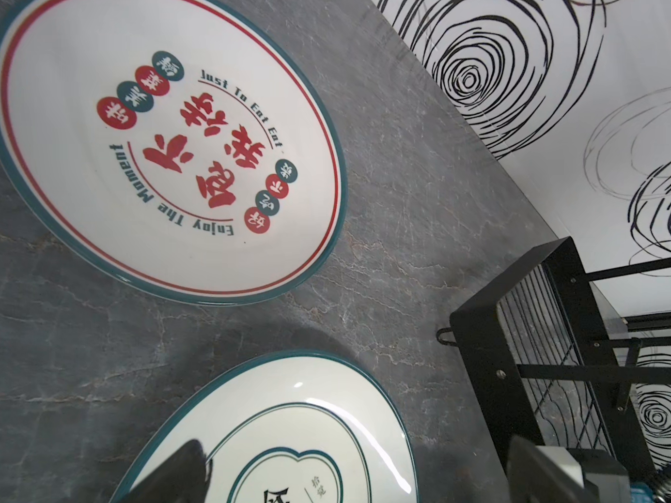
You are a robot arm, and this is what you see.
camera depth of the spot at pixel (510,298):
17.0 in
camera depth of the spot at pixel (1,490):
5.5 in
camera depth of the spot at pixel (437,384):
12.1 in
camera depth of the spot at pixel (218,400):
7.0 in
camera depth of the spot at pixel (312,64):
12.6 in
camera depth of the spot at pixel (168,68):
9.0 in
